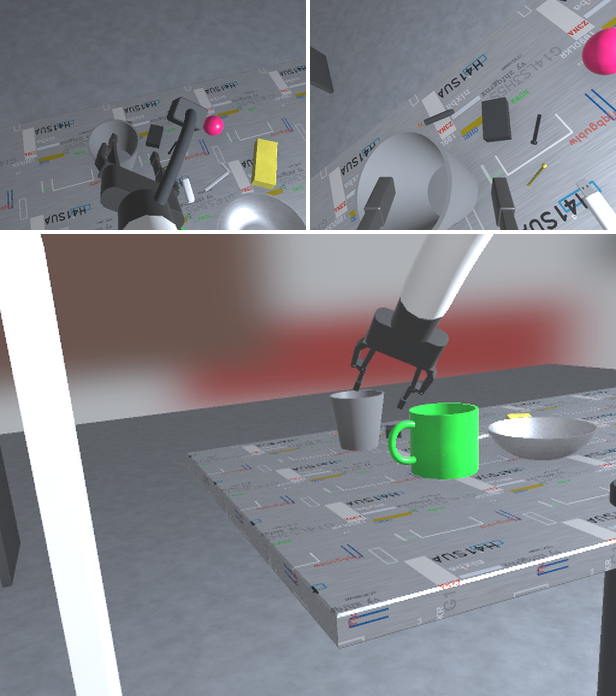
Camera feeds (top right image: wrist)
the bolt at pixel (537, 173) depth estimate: 7.5 inches
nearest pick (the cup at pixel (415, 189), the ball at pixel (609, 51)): the ball
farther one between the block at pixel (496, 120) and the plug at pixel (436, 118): the plug
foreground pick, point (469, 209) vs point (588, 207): point (588, 207)
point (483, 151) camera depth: 8.8 inches
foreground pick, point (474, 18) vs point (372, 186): point (372, 186)
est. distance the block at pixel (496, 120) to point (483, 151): 1.4 inches
